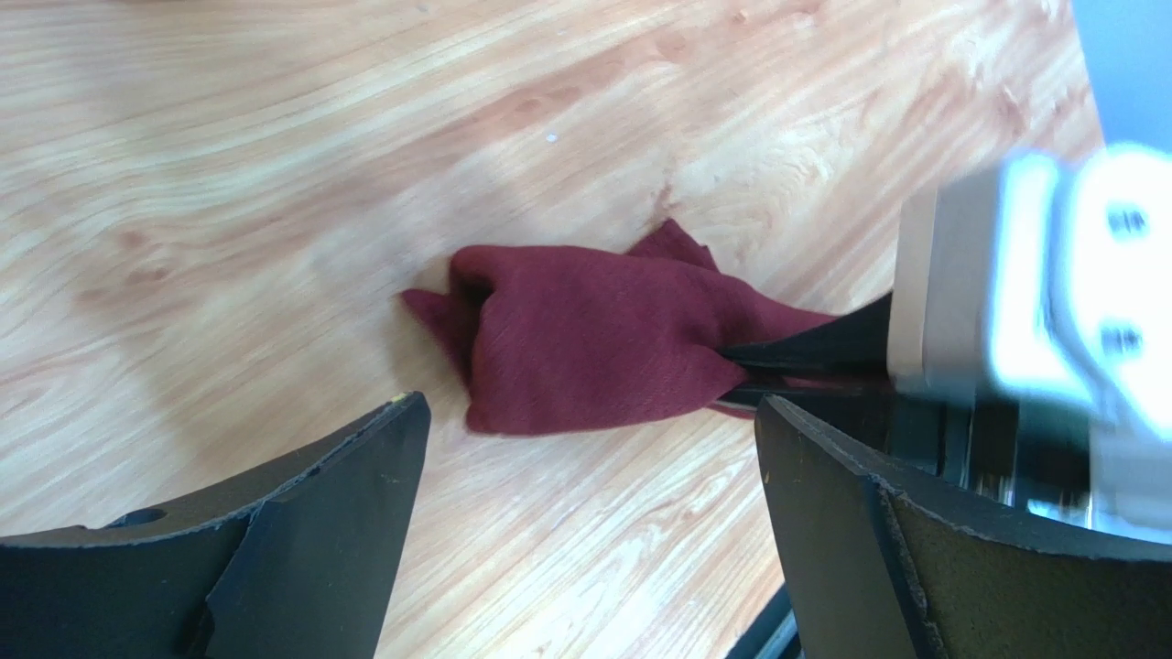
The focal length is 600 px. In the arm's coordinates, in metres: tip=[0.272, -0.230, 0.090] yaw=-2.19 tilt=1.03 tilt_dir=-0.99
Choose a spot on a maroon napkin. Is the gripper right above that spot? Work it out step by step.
Maroon napkin: pixel (580, 330)
Going straight down, the gripper lands at: (498, 398)
Error right in the picture ≈ 0.028 m
Error up in the picture ≈ 0.024 m
Picture right, in the arm's axes = (cos(yaw), sin(yaw)) = (cos(-2.19), sin(-2.19)) = (-0.580, -0.814)
Picture up, in the arm's axes = (-sin(yaw), cos(yaw)) = (0.814, -0.580)
Move = error right × picture right + error up × picture up = 0.028 × (-0.580, -0.814) + 0.024 × (0.814, -0.580) = (0.003, -0.037) m
New position = tip + move = (0.272, -0.230) + (0.003, -0.037) = (0.275, -0.267) m
Distance to move = √(0.003² + (-0.037)²) = 0.037 m
Lined up (within 0.02 m)? 0.037 ≥ 0.02, so no
